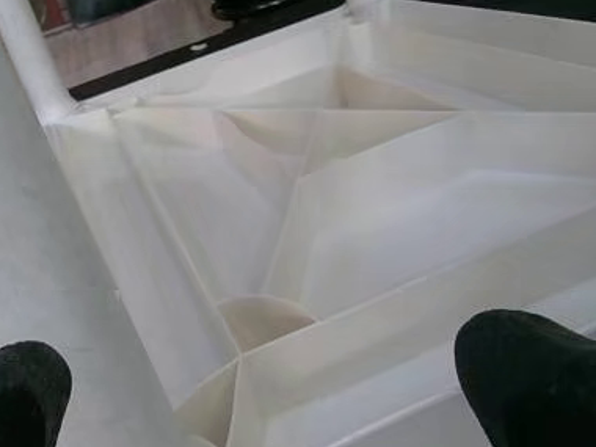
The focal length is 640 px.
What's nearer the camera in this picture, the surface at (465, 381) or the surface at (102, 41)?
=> the surface at (465, 381)
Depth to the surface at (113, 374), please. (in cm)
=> approx. 13.6 cm
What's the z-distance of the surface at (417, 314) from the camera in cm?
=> approx. 20.4 cm
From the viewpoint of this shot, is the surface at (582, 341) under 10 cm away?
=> yes
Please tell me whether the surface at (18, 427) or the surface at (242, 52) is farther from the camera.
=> the surface at (242, 52)
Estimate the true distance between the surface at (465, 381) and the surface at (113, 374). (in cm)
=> approx. 7.5 cm
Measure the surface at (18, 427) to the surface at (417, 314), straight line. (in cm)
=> approx. 14.6 cm
